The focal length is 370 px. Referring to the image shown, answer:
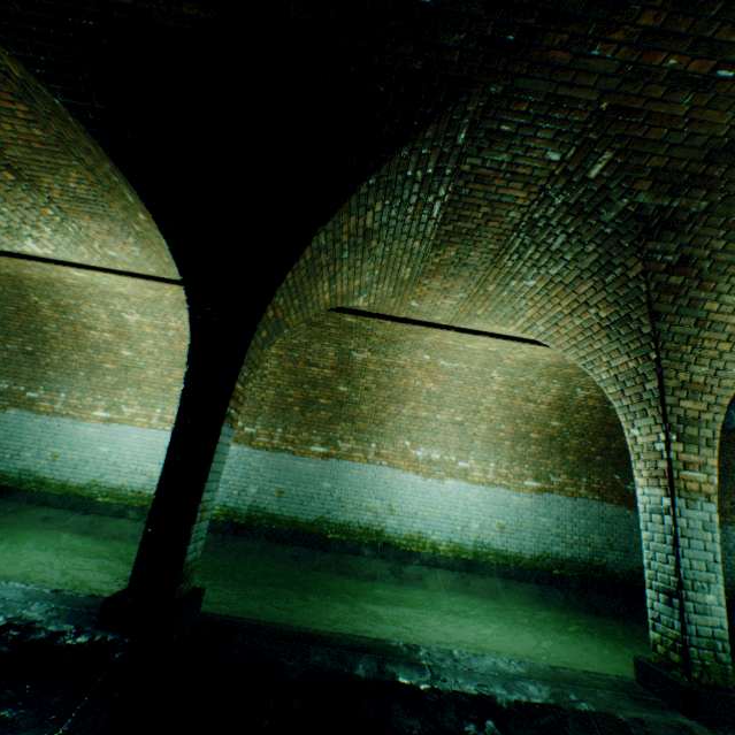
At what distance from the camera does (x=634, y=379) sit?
13.8 feet

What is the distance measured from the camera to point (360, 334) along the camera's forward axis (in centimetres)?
757

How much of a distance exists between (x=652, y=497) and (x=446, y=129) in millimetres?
4205

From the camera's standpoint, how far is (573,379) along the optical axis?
7.89m

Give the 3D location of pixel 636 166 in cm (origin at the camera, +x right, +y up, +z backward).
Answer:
(221, 165, -303)

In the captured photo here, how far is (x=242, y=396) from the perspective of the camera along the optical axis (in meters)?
4.02

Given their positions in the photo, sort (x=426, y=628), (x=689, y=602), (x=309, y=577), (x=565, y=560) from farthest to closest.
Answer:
(x=565, y=560) > (x=309, y=577) > (x=426, y=628) > (x=689, y=602)

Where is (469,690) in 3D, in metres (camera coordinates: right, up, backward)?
(0.83, -2.62, -2.99)

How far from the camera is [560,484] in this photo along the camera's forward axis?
28.1 ft

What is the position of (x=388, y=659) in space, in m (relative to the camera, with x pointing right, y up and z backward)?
(0.18, -2.62, -3.30)

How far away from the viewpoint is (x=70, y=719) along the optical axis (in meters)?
2.36

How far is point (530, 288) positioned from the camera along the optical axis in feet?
15.7

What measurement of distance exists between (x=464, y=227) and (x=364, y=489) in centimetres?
610

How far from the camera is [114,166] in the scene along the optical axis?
3.56 meters

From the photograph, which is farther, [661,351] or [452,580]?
[452,580]

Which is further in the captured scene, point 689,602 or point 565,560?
point 565,560

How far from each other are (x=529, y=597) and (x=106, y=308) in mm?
10620

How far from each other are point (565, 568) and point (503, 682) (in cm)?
607

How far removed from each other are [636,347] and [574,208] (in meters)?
1.69

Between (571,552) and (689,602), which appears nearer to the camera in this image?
(689,602)

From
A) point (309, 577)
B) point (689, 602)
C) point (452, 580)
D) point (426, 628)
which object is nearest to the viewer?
point (689, 602)

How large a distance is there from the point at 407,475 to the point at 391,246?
5616mm

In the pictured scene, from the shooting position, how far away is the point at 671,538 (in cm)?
364
